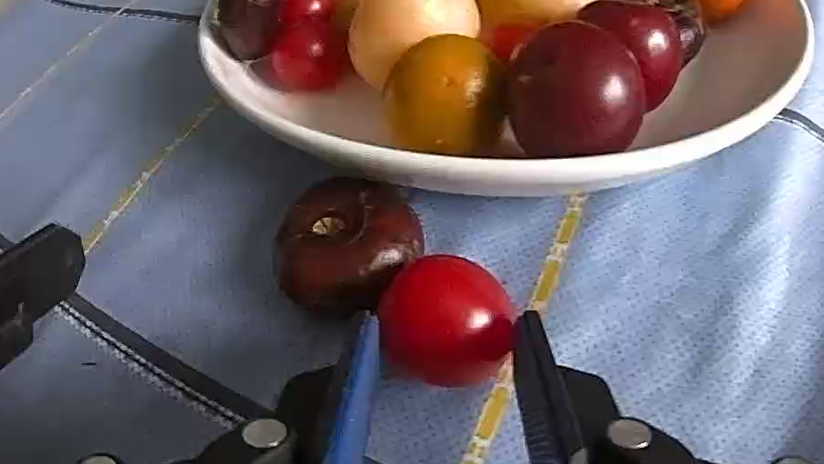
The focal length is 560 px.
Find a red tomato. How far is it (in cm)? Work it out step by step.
Pixel: (444, 312)
Opposite edges: (390, 285), (502, 358)
Apparent span = √((502 - 390)² + (358 - 285)²) = 134 px
True span ≈ 3.1 cm
Distance = focal length · true span / apparent span = 560 · 3.1 / 134 = 13.0 cm
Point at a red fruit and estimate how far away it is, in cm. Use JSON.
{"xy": [645, 29], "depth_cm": 15.8}
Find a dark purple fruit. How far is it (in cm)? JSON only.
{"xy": [248, 9], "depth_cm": 18.5}
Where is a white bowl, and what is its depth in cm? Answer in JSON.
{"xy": [751, 66], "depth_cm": 18.2}
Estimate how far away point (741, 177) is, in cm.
17.2
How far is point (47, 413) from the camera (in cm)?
13.2
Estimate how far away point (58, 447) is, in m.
0.124
